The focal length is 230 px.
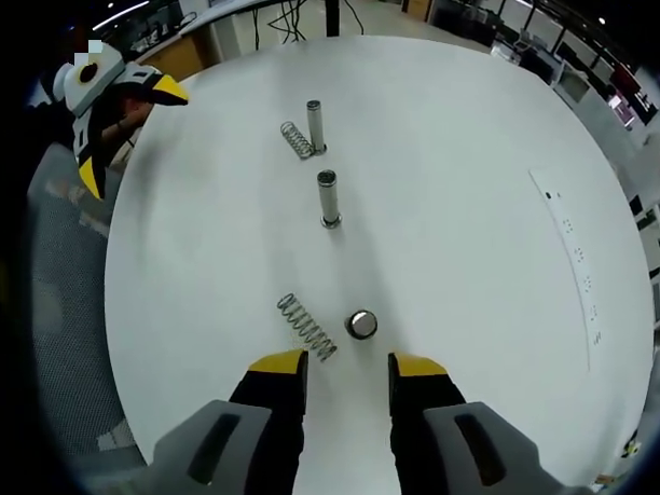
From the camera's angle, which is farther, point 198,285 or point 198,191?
point 198,191

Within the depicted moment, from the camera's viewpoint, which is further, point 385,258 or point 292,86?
point 292,86

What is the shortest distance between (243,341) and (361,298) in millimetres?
97

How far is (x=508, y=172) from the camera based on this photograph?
20.2cm

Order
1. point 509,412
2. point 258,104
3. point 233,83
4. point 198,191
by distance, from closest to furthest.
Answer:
point 509,412, point 198,191, point 258,104, point 233,83

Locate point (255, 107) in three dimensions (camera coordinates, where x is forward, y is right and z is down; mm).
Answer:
(249, -101, -184)

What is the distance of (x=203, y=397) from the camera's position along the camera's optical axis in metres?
0.138

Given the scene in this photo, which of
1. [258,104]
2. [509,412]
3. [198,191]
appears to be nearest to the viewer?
[509,412]

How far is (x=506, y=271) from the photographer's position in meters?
0.163

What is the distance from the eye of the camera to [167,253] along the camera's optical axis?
0.602 ft

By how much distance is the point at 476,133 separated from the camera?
22.4 centimetres

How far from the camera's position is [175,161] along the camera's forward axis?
0.743 ft

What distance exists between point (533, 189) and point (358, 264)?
24.8cm

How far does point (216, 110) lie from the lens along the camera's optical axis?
0.256 meters

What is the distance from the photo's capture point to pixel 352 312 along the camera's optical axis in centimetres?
16.0

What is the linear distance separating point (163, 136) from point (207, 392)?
347mm

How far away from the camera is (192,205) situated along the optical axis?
200mm

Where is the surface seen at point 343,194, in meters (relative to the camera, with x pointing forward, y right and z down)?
(0.194, 0.011, -0.046)

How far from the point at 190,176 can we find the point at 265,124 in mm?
104

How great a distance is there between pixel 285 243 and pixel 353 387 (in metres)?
0.122

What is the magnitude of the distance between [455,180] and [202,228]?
249 mm

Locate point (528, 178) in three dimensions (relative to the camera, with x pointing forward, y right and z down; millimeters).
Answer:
(200, 252, -93)

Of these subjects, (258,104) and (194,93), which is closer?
(258,104)
